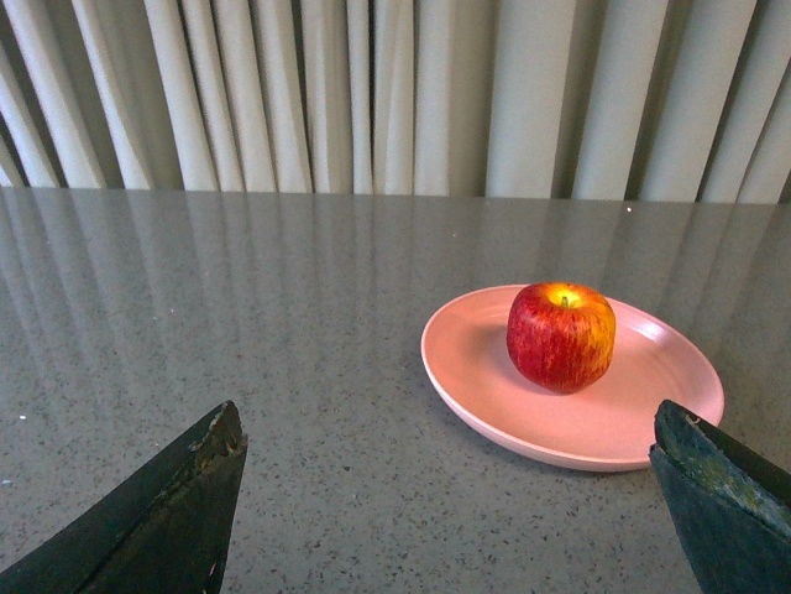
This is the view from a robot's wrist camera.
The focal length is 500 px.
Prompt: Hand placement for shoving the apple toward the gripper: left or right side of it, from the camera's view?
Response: Right

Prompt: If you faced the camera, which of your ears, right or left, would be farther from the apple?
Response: Right

